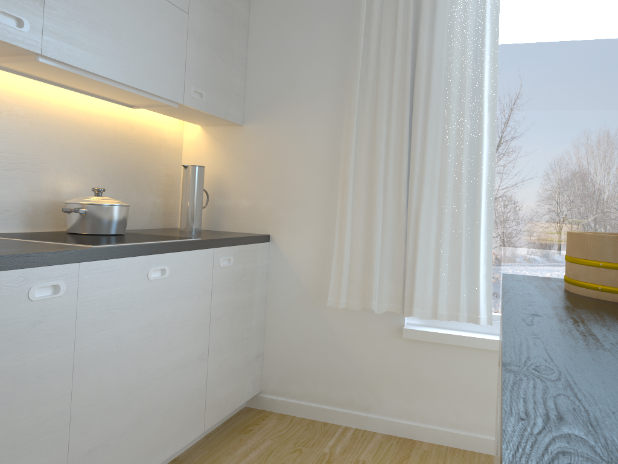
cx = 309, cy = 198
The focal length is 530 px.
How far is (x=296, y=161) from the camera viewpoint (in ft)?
9.48

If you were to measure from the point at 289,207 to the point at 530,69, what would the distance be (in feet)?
4.57

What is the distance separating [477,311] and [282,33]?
1768 millimetres

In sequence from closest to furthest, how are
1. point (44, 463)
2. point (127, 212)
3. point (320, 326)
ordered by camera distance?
1. point (44, 463)
2. point (127, 212)
3. point (320, 326)

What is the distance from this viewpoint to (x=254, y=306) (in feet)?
9.12

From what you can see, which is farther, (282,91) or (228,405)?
(282,91)

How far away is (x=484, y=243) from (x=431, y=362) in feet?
2.11

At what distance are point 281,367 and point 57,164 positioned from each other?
1.53m

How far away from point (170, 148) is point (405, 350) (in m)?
1.68

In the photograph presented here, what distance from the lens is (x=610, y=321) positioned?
0.88 m

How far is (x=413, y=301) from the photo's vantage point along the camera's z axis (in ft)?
8.19

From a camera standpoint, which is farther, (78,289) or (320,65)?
(320,65)

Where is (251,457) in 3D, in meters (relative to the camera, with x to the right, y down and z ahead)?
(-0.25, 1.14, 2.35)

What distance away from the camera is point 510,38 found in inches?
103

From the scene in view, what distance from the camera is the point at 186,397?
2.20 metres

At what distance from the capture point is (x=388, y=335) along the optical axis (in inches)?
106

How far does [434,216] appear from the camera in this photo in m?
2.53

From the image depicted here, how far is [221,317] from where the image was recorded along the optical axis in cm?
245

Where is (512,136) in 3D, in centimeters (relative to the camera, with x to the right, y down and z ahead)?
(99, -30, 261)

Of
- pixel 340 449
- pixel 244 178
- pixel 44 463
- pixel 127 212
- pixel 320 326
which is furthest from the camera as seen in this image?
pixel 244 178

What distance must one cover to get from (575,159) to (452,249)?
0.72 meters

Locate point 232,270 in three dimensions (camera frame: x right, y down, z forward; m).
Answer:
(-0.36, 0.34, 2.53)
